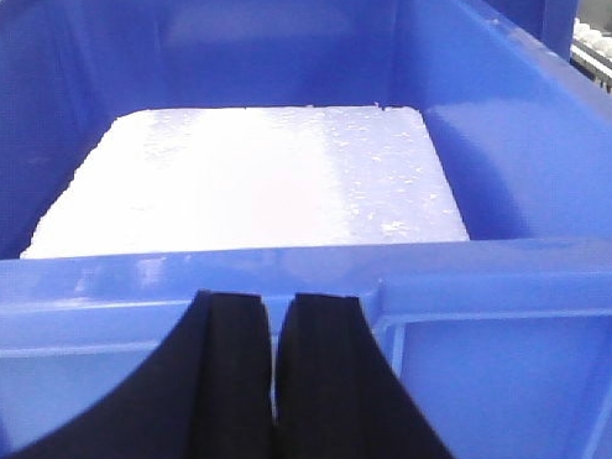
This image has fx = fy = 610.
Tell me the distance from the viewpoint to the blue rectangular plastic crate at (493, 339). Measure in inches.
7.5 inches

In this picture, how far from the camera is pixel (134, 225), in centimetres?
34.6 centimetres

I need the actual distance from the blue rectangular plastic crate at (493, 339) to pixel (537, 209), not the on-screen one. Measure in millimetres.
125 millimetres

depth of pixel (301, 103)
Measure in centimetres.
61.0 centimetres

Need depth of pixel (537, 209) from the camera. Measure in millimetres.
296 millimetres

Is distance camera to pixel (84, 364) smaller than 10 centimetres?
no

